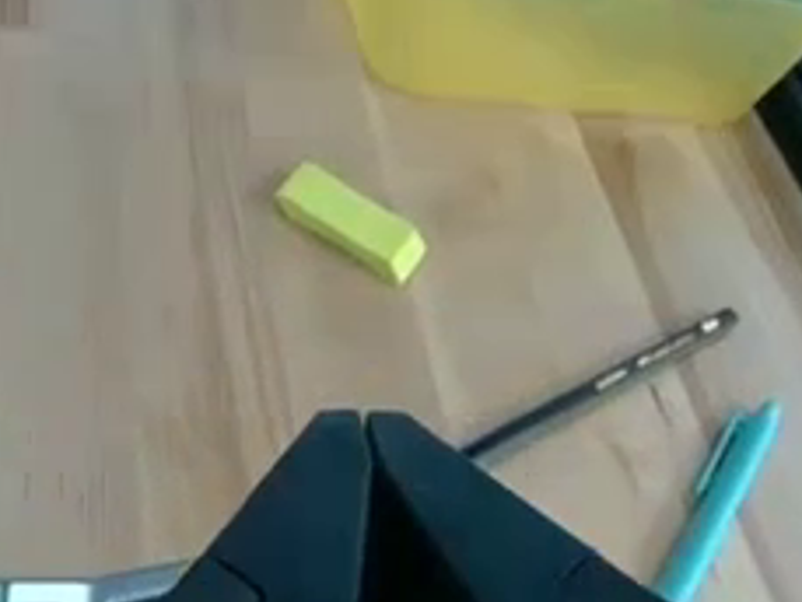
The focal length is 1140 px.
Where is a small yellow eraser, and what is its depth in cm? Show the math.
Pixel: (320, 204)
Endpoints: (284, 180), (417, 265)
Span in the image = √((417 - 284)² + (265 - 180)²) = 158 px
True span ≈ 5.1 cm
Distance = focal length × true span / span in the image = 1140 × 5.1 / 158 = 36.8 cm
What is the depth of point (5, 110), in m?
0.366
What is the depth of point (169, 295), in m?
0.335
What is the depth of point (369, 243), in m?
0.362
